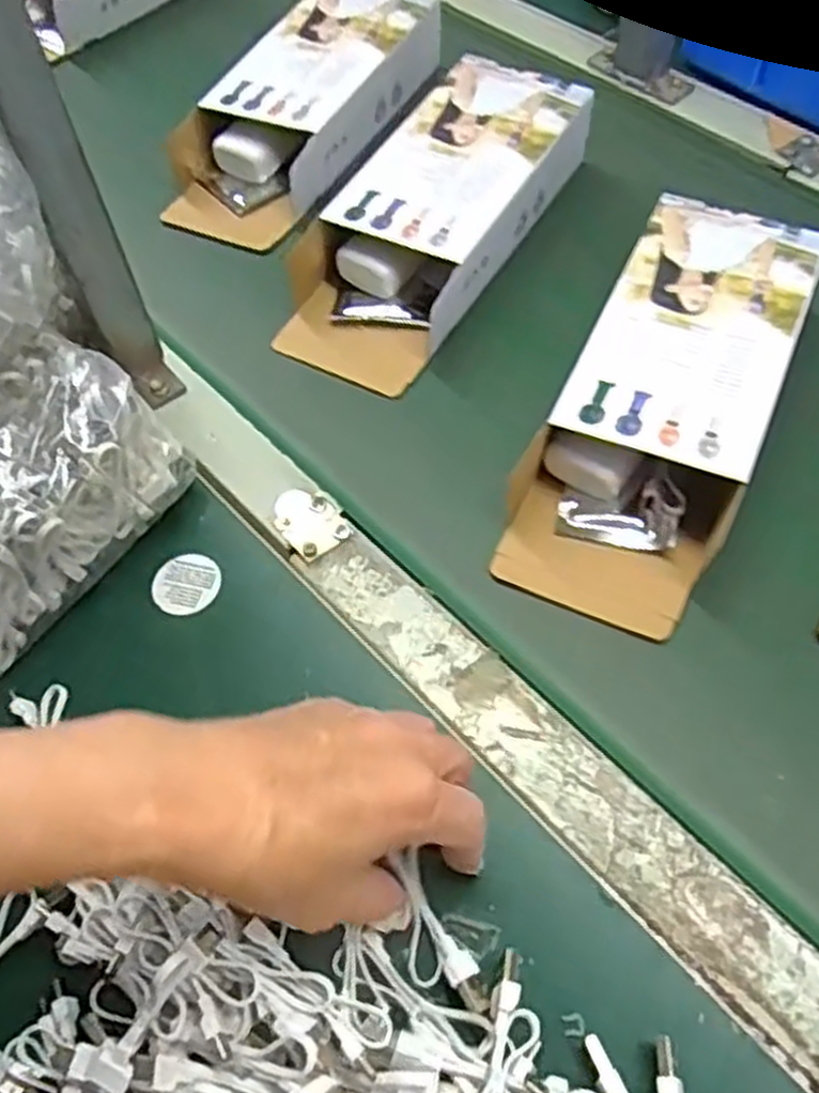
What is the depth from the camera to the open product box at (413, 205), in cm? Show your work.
Opposite edges: (544, 73), (316, 369)
Physical size across the line of sight: about 24.1 cm
Size in pixels = sqrt((544 - 316)^2 + (369 - 73)^2) = 374 px
Focal length: about 850 px
Distance from the camera = focal length * physical size / size in pixels = 850 * 24.1 / 374 = 54.8 cm
